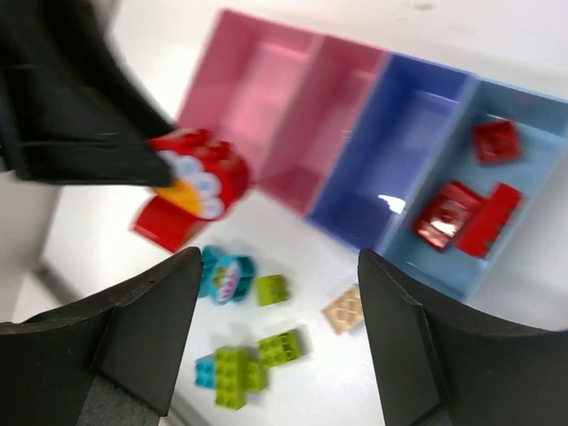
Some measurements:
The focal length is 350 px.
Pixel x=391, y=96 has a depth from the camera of 13.1 inches.
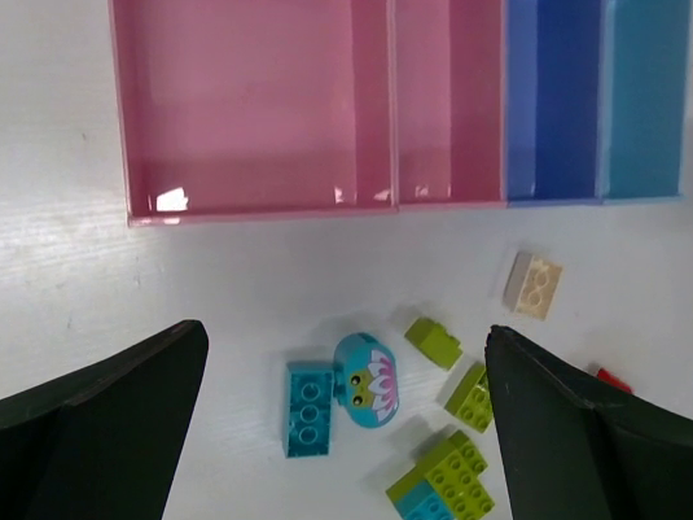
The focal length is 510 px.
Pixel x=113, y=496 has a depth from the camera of 3.8 inches.
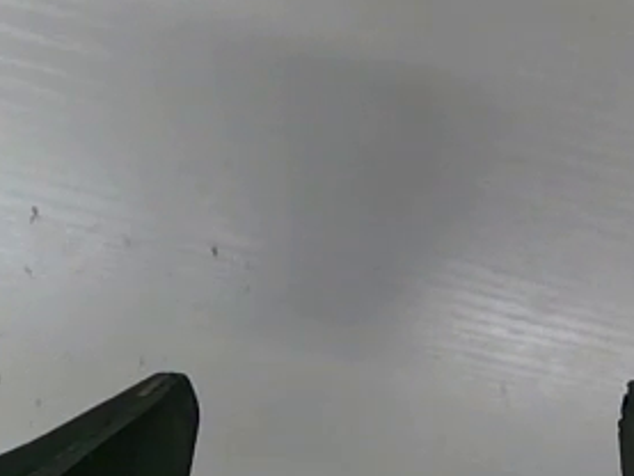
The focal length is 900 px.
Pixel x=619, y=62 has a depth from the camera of 10.5 inches.
